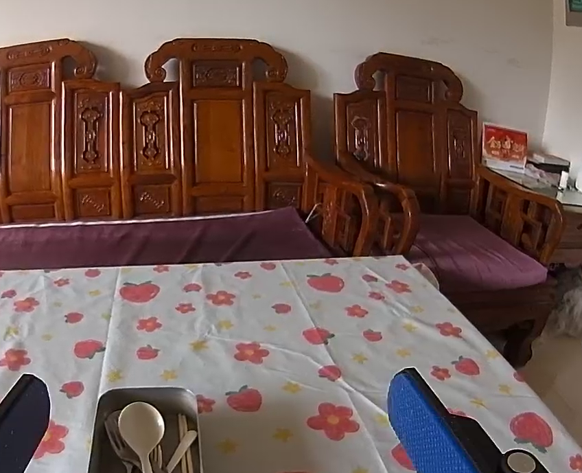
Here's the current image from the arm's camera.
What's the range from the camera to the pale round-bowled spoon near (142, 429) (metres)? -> about 0.43 m
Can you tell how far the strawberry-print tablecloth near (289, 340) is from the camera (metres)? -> about 0.69 m
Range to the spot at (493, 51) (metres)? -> about 1.73 m
